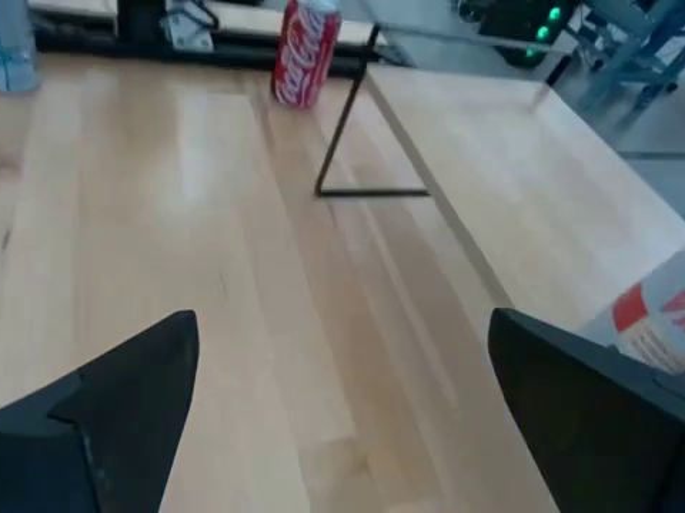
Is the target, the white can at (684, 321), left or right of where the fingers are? right
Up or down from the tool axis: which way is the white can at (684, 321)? down
